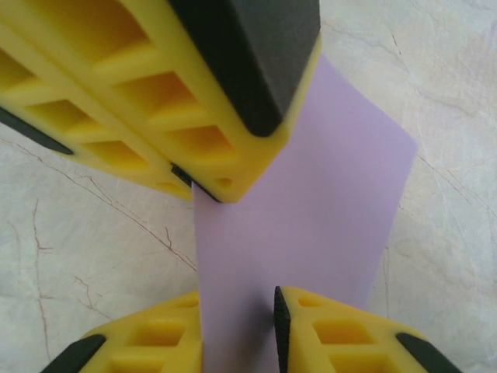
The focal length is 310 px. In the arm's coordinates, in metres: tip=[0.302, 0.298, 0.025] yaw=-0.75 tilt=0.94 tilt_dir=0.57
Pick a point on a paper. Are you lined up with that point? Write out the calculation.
Paper: pixel (309, 228)
Going straight down, the gripper lands at: (249, 302)
Gap right in the image: about 0.028 m
Gap up in the image: about 0.029 m
Image right, in the arm's axes = (cos(yaw), sin(yaw)) = (cos(-0.75), sin(-0.75)) = (0.732, -0.682)
Image up, in the arm's axes = (-sin(yaw), cos(yaw)) = (0.682, 0.732)
Move = gap right * image right + gap up * image up = 0.028 * (0.732, -0.682) + 0.029 * (0.682, 0.732) = (0.040, 0.002) m
Goal = tip + move = (0.302, 0.298) + (0.040, 0.002) = (0.342, 0.300) m
Distance to move = sqrt(0.040^2 + 0.002^2) = 0.040 m
Lined up (within 0.02 m)? 0.040 >= 0.02, so no
